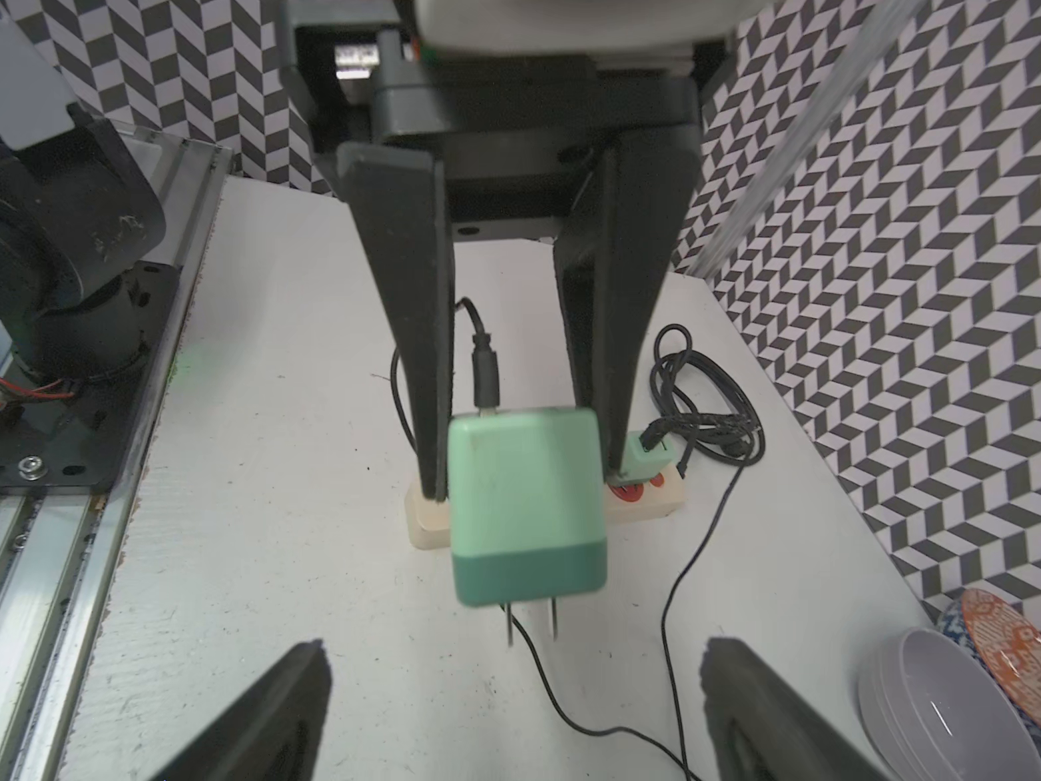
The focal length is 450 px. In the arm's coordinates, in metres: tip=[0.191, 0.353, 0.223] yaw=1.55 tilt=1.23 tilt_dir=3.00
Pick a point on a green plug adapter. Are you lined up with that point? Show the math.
Green plug adapter: at (526, 546)
Going straight down, the gripper lands at: (357, 762)
Gap right in the image ≈ 0.005 m
Gap up in the image ≈ 0.020 m
Image right, in the arm's axes = (cos(yaw), sin(yaw)) = (cos(1.55), sin(1.55)) = (0.021, 1.000)
Image up, in the arm's axes = (-sin(yaw), cos(yaw)) = (-1.000, 0.021)
Move = gap right × image right + gap up × image up = 0.005 × (0.021, 1.000) + 0.020 × (-1.000, 0.021) = (-0.020, 0.005) m
New position = tip + move = (0.191, 0.353) + (-0.020, 0.005) = (0.171, 0.358) m
Distance to move = √((-0.020)² + 0.005²) = 0.021 m
Lined up (within 0.02 m)? 0.021 ≥ 0.02, so no
